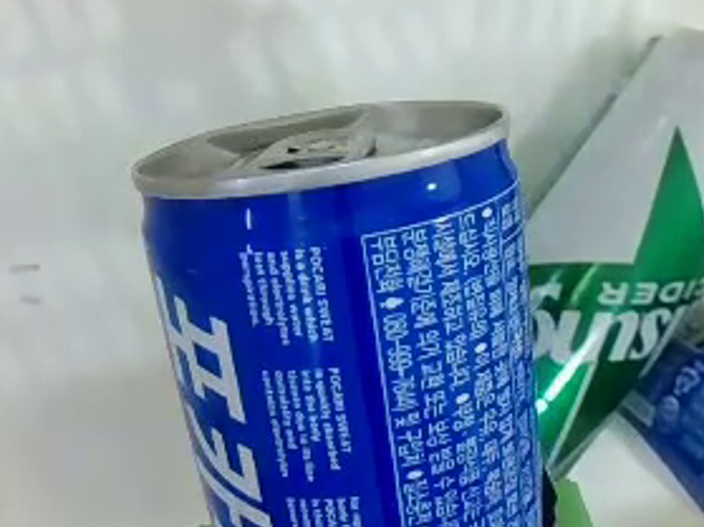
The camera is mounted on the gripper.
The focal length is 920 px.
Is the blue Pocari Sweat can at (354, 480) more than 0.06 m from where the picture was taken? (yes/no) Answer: yes
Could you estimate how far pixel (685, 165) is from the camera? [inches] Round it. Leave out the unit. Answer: 8
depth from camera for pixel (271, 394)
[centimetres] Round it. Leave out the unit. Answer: 11
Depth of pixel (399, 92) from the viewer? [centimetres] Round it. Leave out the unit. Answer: 25
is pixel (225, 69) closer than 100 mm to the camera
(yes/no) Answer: no
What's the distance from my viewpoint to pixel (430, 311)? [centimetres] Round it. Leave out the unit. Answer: 11
